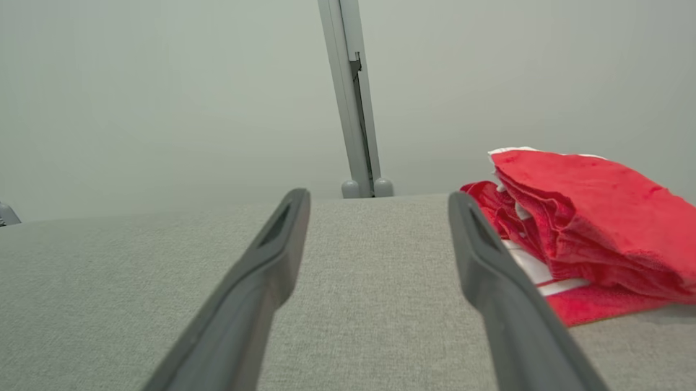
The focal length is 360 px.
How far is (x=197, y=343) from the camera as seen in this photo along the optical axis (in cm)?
6.5

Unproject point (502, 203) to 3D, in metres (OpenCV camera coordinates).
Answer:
(0.147, 0.007, 0.324)

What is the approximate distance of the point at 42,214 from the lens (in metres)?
1.00

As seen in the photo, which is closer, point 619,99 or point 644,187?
point 644,187

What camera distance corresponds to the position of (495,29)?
55.2 cm

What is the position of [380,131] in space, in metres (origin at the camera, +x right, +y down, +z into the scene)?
(0.066, -0.127, 0.690)

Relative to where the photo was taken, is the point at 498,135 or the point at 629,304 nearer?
the point at 629,304

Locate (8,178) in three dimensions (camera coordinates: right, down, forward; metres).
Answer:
(-0.868, -0.044, 0.958)

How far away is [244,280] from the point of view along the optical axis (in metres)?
0.08

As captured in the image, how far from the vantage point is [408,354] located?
242mm

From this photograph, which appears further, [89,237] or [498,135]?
[498,135]

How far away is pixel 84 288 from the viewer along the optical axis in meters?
0.38

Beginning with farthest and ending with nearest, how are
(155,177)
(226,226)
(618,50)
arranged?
1. (155,177)
2. (618,50)
3. (226,226)

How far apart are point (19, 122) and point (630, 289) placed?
1164 millimetres

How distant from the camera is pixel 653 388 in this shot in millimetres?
192

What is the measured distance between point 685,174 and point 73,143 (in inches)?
51.28

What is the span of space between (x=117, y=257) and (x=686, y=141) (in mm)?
909

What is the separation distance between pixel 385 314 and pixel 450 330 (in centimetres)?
5.1

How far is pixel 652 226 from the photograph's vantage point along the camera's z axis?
0.24 metres

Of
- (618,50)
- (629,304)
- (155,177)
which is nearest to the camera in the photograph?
(629,304)

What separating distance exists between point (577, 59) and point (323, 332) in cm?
59.3

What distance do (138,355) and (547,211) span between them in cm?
32.5

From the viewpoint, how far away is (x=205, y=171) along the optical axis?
0.82m
